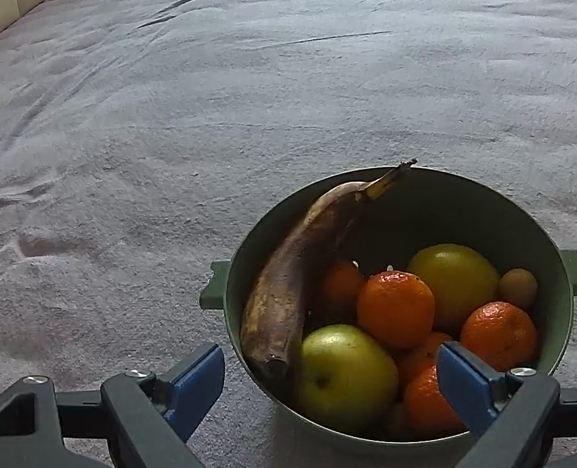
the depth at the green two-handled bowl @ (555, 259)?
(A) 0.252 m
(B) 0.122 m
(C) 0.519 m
(A) 0.252 m
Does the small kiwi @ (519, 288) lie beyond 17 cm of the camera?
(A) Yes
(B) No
(A) Yes
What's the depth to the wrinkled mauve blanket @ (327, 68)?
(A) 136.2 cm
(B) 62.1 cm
(B) 62.1 cm
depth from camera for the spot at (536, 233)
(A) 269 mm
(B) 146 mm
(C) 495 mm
(A) 269 mm
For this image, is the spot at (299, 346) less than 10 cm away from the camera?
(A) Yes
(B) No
(B) No
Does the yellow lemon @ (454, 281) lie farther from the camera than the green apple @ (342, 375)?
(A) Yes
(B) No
(A) Yes
